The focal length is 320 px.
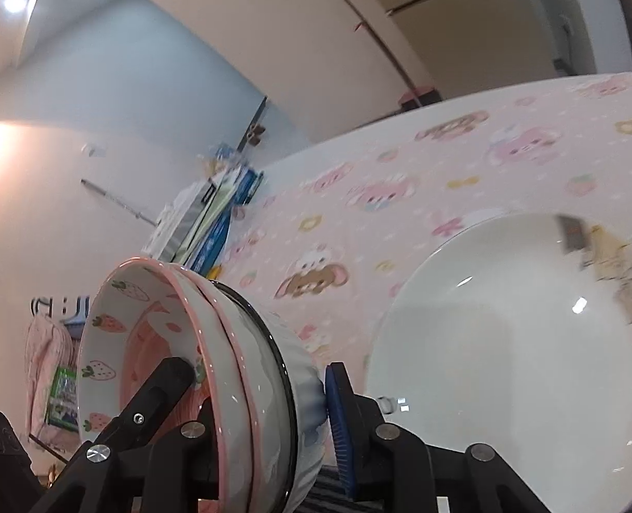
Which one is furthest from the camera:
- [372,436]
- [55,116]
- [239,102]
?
[239,102]

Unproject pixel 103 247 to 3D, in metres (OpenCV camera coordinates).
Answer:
(-1.498, -0.100, 1.898)

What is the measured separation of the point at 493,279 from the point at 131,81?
3.210 metres

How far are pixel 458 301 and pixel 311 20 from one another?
161.4 centimetres

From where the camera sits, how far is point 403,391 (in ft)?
0.619

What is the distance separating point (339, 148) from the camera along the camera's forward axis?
1.564 ft

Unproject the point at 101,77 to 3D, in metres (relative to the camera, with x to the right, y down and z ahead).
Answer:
(-1.837, -1.668, 2.024)

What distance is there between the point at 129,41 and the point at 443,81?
3055mm

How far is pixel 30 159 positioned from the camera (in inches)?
59.49

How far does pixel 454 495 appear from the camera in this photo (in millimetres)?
61

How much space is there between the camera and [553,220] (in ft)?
0.543

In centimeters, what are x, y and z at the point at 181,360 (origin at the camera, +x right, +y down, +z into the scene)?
(-6.6, 5.0, 13.9)

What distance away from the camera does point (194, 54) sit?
113.17 inches

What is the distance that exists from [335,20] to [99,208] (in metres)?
1.974

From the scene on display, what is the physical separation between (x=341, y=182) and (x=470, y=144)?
17.8cm

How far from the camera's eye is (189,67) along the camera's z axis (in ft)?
9.190

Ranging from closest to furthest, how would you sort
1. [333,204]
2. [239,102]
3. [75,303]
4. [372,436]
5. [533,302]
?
[372,436] → [533,302] → [333,204] → [75,303] → [239,102]

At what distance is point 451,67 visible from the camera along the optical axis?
949 millimetres

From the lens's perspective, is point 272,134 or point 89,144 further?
point 272,134

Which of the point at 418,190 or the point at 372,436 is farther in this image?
the point at 418,190

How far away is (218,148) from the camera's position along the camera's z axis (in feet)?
9.269

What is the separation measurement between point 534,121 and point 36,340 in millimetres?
777
